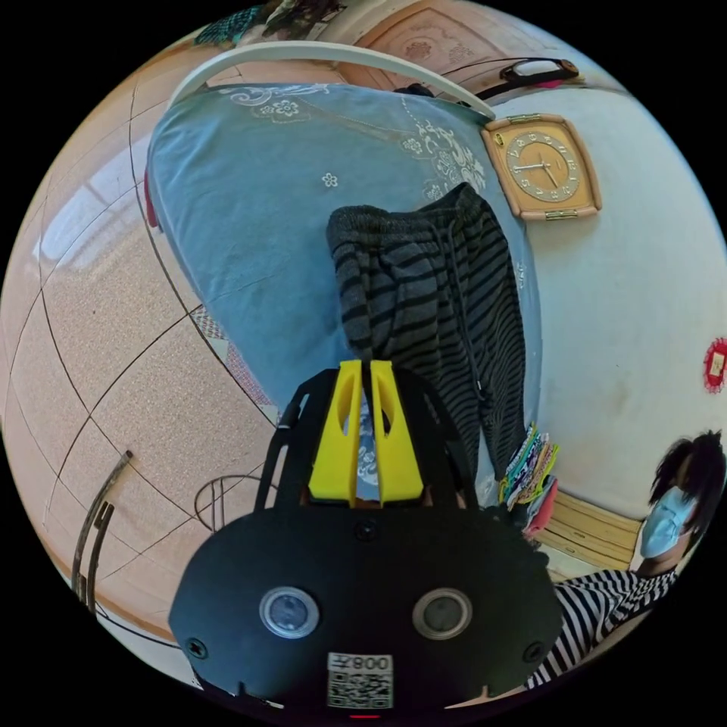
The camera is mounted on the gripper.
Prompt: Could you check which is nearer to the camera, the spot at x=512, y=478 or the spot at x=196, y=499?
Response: The spot at x=196, y=499.

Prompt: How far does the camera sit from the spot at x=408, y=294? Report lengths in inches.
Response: About 7.6 inches.

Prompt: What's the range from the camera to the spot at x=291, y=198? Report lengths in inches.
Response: About 6.5 inches.

